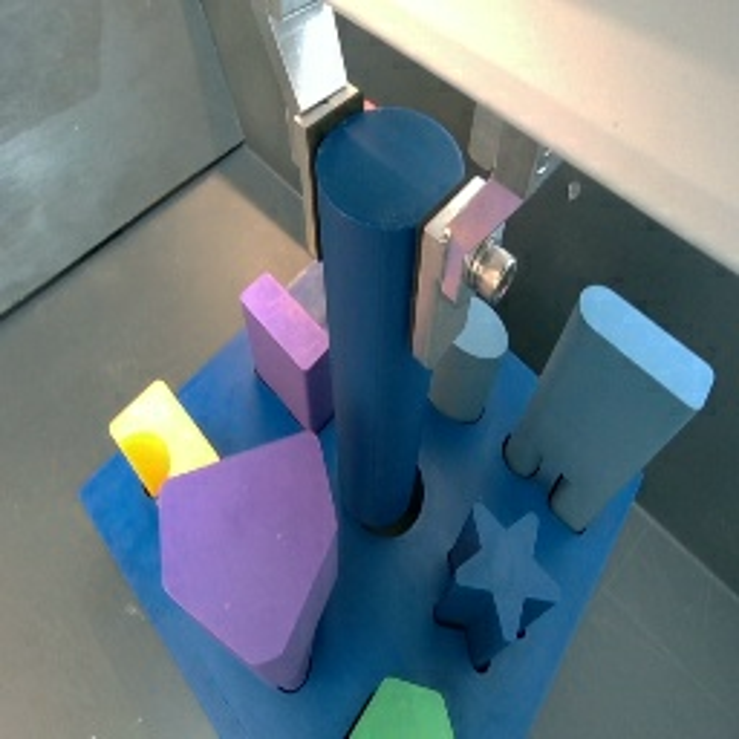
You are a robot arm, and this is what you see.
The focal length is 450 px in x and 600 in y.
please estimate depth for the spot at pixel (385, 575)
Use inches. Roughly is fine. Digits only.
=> 9
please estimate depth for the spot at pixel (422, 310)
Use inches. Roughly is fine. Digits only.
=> 5
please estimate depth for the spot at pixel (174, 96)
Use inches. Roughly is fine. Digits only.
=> 16
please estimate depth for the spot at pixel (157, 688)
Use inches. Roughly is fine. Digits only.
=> 10
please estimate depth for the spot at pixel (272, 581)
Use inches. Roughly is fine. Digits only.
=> 5
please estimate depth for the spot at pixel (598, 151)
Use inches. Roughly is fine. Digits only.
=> 3
